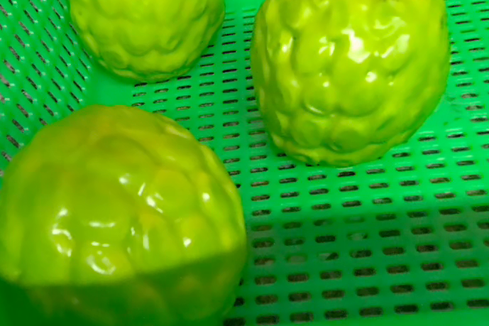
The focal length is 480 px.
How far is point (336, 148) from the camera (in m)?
0.18
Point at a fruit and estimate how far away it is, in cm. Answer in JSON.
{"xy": [352, 22], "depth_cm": 15.6}
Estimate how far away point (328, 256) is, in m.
0.17
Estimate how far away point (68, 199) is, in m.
0.12
